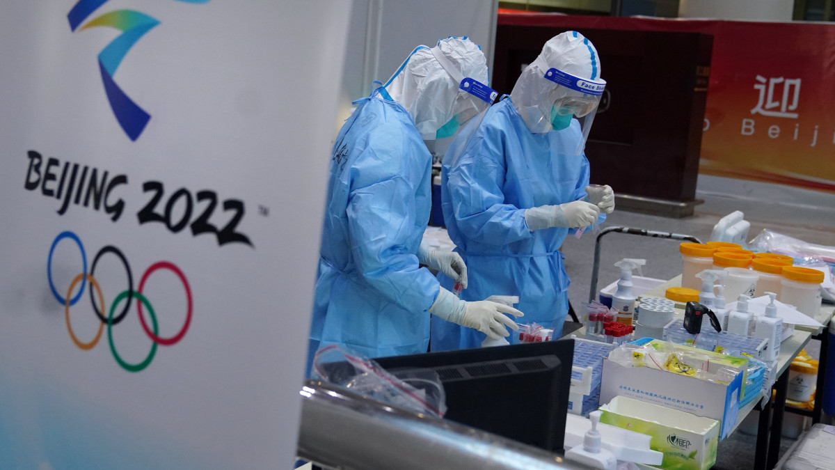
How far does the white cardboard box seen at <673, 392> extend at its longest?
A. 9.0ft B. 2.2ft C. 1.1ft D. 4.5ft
C
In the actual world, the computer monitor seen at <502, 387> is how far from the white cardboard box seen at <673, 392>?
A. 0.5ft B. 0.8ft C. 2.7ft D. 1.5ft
C
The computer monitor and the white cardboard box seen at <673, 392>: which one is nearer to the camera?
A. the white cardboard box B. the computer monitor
B
